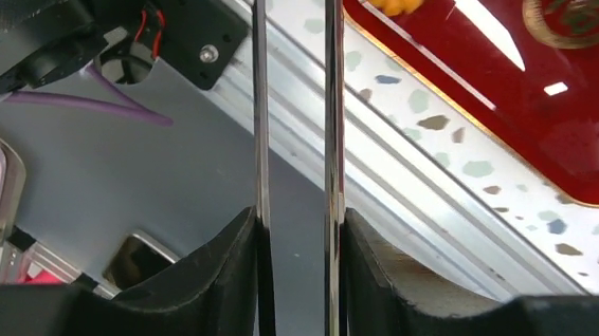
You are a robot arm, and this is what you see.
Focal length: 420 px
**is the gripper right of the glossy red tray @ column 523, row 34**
no

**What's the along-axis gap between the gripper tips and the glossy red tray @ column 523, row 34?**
134 mm

